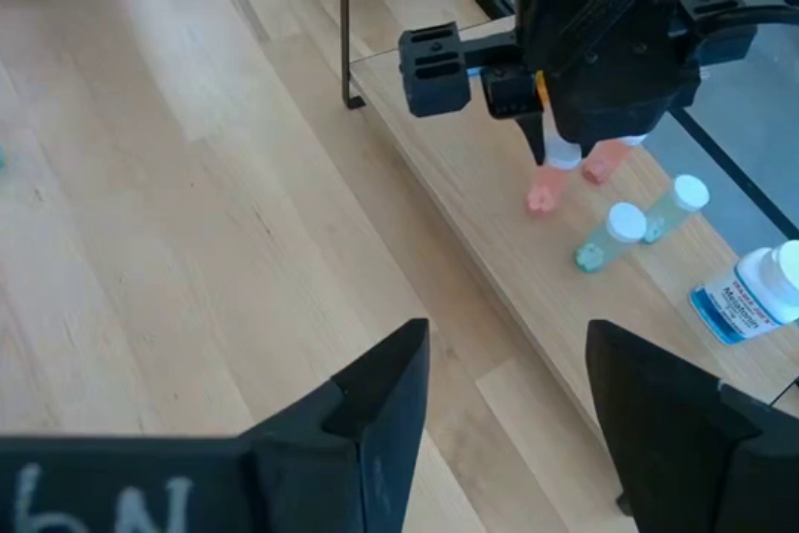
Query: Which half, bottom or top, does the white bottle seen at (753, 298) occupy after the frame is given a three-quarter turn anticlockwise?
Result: Bottom.
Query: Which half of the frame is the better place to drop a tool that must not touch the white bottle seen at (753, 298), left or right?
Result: Left.
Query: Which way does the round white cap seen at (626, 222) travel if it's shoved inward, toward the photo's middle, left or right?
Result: Left.
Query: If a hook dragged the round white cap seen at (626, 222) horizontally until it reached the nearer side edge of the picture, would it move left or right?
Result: Right.
